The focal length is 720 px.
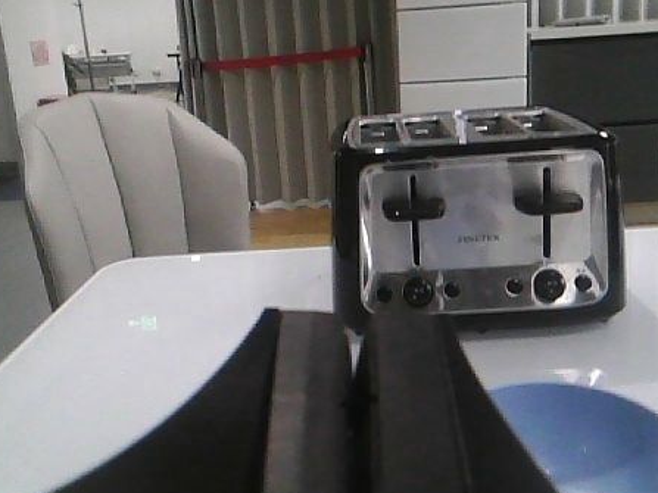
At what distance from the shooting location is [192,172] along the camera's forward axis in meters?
1.440

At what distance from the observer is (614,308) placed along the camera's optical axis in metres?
0.638

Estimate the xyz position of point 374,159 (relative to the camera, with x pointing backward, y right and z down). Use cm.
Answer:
(-59.9, 3.8, -7.3)

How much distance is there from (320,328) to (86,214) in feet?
4.174

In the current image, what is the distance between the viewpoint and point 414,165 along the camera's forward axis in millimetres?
599

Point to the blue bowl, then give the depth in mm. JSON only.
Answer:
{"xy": [607, 461], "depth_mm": 433}

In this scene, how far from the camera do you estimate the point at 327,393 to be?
9.6 cm

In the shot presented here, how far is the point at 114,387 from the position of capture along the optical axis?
618 millimetres

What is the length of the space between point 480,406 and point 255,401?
0.092 ft

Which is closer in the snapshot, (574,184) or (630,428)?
(630,428)

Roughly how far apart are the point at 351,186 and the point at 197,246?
3.013 ft

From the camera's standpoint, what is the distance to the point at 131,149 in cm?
139.1

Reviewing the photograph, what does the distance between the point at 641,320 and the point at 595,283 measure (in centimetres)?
7.1

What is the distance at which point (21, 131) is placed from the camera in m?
1.272

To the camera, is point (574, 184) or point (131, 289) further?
point (131, 289)

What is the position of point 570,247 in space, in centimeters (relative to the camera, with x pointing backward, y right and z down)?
(-63.1, 21.3, 0.1)

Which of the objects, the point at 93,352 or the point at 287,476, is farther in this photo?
the point at 93,352

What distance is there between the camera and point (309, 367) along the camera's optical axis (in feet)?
0.333
